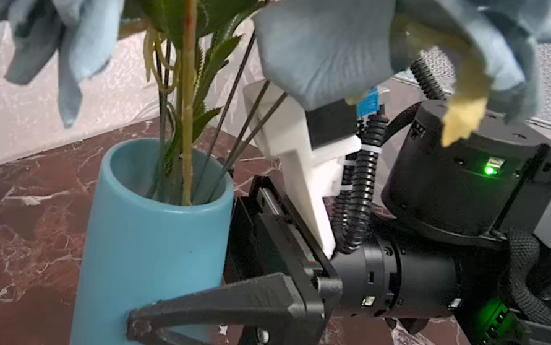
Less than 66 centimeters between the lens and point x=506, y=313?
yep
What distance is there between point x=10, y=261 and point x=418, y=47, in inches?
17.1 inches
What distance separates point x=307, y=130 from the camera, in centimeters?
20.3 centimeters
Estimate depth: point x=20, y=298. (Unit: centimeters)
36.3 centimeters
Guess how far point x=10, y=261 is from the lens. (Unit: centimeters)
39.5 centimeters
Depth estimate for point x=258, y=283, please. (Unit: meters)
0.201 meters
